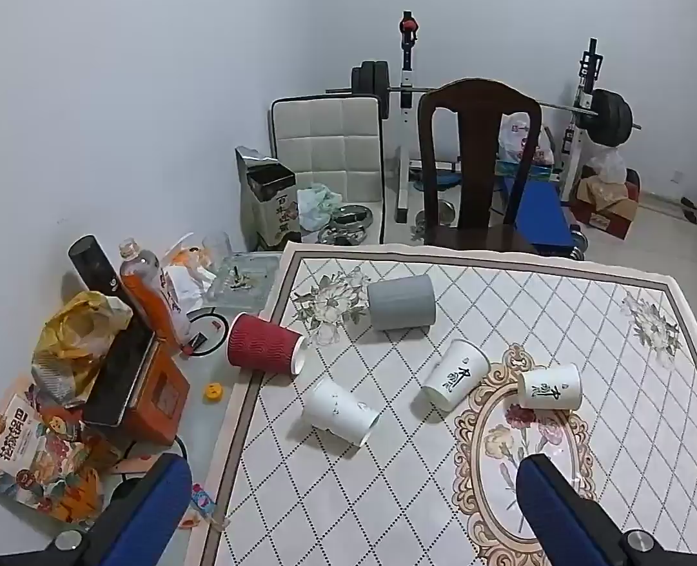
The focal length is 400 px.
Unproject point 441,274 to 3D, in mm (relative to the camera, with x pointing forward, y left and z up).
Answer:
(756, -181, 19)

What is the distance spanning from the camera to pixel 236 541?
1.387ft

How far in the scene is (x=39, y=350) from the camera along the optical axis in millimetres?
435

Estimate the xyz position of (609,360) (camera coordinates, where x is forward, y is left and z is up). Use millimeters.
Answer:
(580, -462, -120)

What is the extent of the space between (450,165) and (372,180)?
3.686 ft

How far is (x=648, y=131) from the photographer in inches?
76.75

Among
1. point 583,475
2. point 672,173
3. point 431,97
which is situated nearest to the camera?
point 583,475

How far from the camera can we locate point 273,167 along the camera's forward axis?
3.972 ft

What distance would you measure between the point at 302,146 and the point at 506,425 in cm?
123.8

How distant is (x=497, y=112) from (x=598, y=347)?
88.5 cm

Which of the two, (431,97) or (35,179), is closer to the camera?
(35,179)

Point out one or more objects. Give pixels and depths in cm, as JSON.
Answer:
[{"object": "patterned tablecloth", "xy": [639, 419], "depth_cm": 49.0}, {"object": "orange box", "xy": [155, 400], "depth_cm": 50.5}, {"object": "dark wooden chair", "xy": [478, 162], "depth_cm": 126.4}, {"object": "red ribbed cup", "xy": [263, 345], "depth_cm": 57.7}, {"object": "plain white cup", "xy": [339, 411], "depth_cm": 49.5}, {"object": "grey cup", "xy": [402, 303], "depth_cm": 61.5}]

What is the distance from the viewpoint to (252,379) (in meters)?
0.61

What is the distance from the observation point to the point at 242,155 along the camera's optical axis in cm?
117.5

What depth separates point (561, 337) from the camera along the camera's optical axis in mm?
625

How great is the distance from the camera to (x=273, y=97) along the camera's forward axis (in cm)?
141.2

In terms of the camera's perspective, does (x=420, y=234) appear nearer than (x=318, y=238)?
No

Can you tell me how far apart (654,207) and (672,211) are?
7.78 inches
